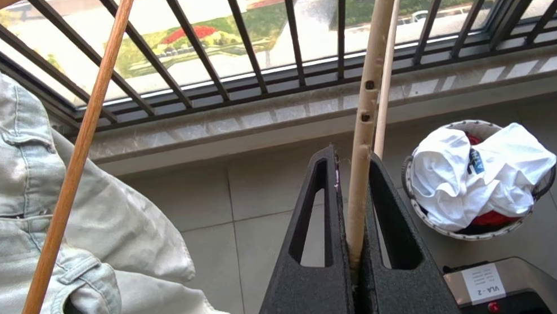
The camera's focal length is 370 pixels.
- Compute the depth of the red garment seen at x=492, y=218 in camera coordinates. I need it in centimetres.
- The camera is 94.9 centimetres from the red garment seen at x=492, y=218.
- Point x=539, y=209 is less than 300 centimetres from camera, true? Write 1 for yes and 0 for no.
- 1
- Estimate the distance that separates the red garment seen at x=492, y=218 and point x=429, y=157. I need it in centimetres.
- They're about 23.8 centimetres apart.
